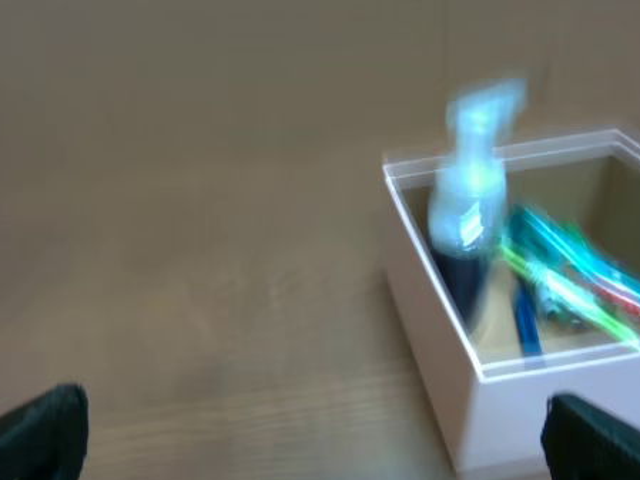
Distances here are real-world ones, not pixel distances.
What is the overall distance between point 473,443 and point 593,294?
151mm

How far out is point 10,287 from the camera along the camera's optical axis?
1.476ft

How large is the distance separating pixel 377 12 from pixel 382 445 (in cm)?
46.4

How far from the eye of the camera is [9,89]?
53.6cm

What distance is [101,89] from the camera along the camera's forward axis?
1.796 feet

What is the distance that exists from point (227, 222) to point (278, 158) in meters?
0.14

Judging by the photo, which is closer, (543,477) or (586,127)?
(543,477)

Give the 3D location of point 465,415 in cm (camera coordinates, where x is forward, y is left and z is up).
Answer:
(23.1, -7.3, -8.8)

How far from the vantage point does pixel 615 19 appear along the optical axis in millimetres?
572

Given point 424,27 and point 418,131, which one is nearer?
point 424,27

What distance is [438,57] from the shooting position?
0.57 metres

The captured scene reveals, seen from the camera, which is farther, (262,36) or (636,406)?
(262,36)

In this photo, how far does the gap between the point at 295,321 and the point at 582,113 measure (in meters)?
0.49

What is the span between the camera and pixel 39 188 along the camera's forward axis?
23.87 inches

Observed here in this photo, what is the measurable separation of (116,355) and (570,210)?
0.39 metres

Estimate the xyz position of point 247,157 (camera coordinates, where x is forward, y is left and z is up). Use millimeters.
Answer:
(608, 95, 108)

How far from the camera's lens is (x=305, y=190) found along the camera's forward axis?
53.1 centimetres

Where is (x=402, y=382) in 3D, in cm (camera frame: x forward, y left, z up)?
(31.9, -5.7, -9.9)

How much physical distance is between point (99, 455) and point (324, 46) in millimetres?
471

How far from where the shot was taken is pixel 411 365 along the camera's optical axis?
33.0 centimetres

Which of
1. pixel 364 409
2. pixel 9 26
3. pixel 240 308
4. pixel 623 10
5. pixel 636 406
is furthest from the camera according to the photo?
pixel 623 10

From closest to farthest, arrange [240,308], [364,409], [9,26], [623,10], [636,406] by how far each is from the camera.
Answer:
[636,406], [364,409], [240,308], [9,26], [623,10]

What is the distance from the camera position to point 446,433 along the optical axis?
10.78 inches
